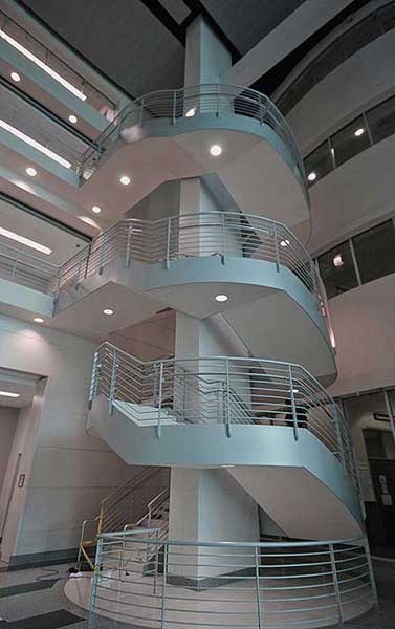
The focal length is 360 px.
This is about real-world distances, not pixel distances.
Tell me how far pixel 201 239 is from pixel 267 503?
4541 millimetres

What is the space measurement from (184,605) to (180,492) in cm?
137

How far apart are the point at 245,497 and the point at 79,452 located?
12.1 ft

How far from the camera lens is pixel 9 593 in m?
4.80

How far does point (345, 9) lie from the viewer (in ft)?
31.8

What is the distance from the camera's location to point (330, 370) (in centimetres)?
687

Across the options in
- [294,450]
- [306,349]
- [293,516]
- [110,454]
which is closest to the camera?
[294,450]

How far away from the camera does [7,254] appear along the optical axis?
855cm

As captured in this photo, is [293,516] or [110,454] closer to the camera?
[293,516]

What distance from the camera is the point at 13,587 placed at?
16.8 ft

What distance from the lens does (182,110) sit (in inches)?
326

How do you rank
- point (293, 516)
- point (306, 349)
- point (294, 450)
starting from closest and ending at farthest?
point (294, 450)
point (293, 516)
point (306, 349)

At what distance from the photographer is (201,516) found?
514 centimetres

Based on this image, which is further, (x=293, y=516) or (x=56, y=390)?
(x=56, y=390)

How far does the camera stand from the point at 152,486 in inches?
345

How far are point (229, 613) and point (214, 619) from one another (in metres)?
0.19

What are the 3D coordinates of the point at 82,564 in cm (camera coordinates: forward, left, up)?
(650, 207, -450)

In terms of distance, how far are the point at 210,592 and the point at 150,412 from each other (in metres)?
2.46

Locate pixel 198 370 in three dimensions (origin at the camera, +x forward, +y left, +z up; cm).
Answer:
(589, -2, -91)

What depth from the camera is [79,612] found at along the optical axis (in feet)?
13.2

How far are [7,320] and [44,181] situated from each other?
3.36 m

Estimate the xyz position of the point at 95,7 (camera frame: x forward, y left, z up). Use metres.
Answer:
(10.02, 2.82, 8.50)

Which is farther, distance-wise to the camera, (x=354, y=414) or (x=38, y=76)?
(x=38, y=76)
